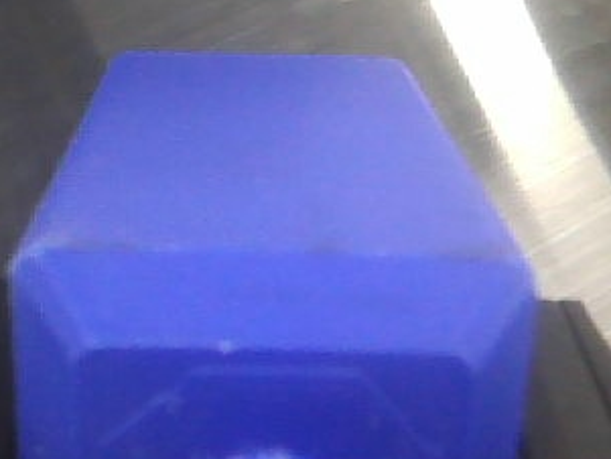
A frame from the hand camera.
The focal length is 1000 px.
Question: What's the distance from my viewpoint to the knobbed blue block at pixel (266, 291)? Write numbers in words.
Answer: eighty-one millimetres

Question: depth of the surface at (254, 360)
Write numbers in words.
Answer: seventy-eight millimetres

Question: How far is the surface at (402, 250) from me, looking through this camera? Write numbers in words.
Answer: eighty-five millimetres

Question: Based on this photo, what's the distance between the surface at (587, 283) and the surface at (102, 214)? Write numbers in words.
Answer: two hundred thirty-eight millimetres

Question: Estimate how far the surface at (378, 222) lies from the knobbed blue block at pixel (266, 291) in the physical scene. Write numbers in words.
Answer: fourteen millimetres

Question: Tell me how far into the scene the surface at (449, 427) sits, measured from the camera. Write numbers in words.
Answer: eighty-two millimetres

Question: How distant is the surface at (143, 179) from the surface at (449, 427)? Write numbers in words.
Answer: thirty-six millimetres

